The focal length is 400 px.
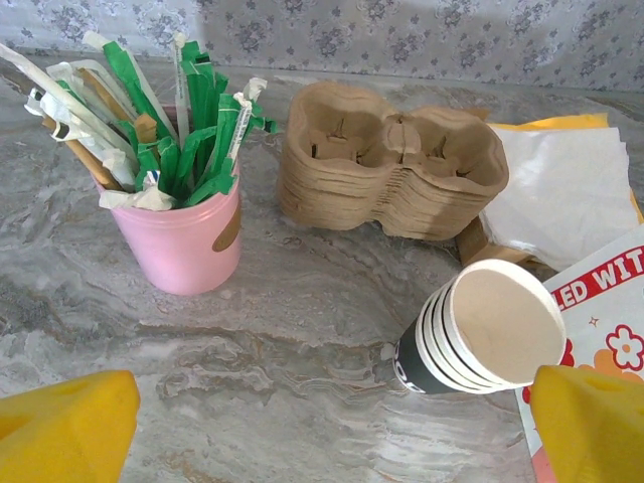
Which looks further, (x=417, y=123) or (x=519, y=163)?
(x=519, y=163)

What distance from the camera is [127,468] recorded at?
32.5 centimetres

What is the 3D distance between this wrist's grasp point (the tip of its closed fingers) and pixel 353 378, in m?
0.315

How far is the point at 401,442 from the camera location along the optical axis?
37.0 centimetres

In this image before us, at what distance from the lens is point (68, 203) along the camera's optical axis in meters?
0.428

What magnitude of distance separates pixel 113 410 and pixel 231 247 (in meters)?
0.293

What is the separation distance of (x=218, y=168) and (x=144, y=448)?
247mm

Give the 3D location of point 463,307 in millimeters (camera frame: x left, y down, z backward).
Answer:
(-122, 58, -352)

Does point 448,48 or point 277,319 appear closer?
point 277,319

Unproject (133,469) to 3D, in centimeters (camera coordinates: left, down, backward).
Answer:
(16.1, 18.9, -32.5)

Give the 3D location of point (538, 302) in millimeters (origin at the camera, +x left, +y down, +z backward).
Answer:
(-159, 45, -294)

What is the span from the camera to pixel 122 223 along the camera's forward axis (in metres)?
0.298

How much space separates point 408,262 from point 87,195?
14.61 inches

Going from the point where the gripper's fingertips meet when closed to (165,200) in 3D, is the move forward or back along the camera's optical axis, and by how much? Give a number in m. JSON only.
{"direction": "forward", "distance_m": 0.168}

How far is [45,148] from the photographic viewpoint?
45.6 centimetres

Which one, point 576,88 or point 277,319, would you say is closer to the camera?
point 277,319

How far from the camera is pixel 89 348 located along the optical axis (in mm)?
363

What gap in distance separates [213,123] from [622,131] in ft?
2.254

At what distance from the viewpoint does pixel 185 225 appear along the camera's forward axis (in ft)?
0.950

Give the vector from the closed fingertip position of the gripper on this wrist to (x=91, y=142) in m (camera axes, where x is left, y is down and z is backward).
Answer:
(0.141, -0.094, -0.138)

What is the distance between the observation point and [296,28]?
1.822 ft

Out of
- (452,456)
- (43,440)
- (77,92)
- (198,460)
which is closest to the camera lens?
(43,440)

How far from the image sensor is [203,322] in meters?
0.392

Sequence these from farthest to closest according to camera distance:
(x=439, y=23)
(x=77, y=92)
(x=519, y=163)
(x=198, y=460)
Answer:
(x=439, y=23)
(x=519, y=163)
(x=198, y=460)
(x=77, y=92)

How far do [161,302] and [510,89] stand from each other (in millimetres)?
631

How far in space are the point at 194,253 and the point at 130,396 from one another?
0.817 ft

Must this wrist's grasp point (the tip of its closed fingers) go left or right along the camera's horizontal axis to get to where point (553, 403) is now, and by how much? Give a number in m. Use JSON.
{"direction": "right", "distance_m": 0.048}
